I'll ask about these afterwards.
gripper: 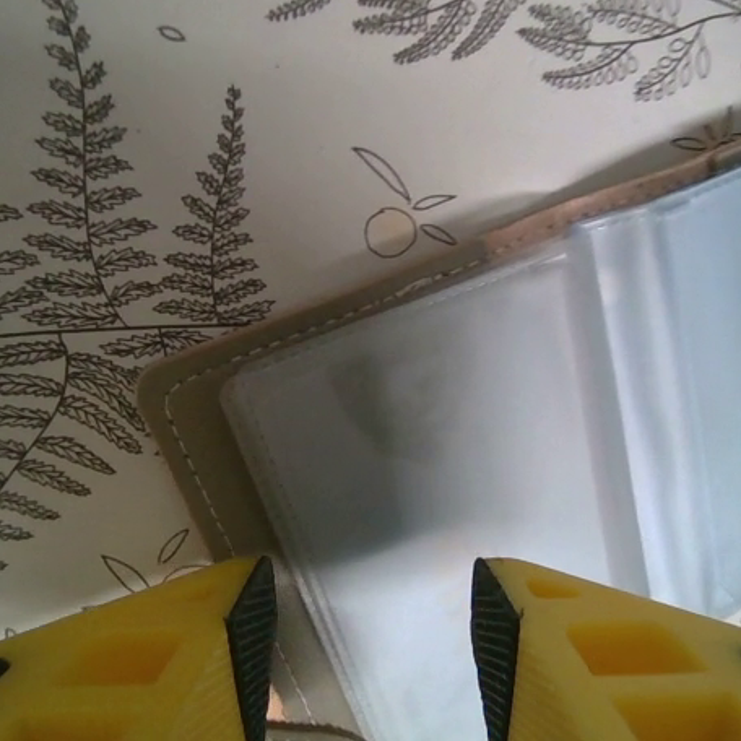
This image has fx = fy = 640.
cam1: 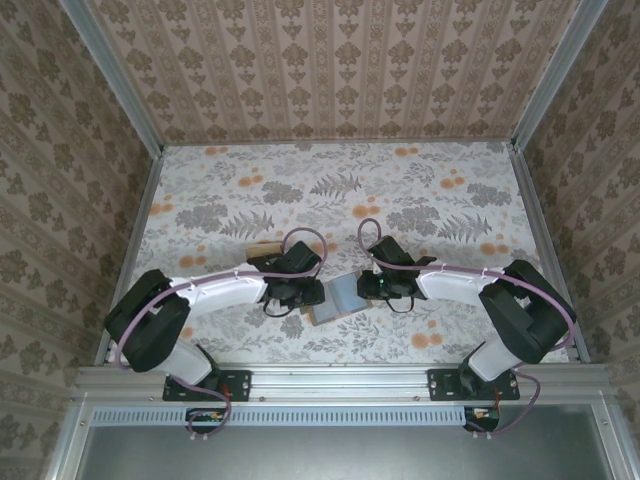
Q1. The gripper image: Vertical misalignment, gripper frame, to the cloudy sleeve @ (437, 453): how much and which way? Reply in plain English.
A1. That's 0.9 centimeters up, gripper frame.

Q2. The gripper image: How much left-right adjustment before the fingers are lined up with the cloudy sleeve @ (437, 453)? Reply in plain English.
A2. 1.1 centimeters right to line up with the cloudy sleeve @ (437, 453).

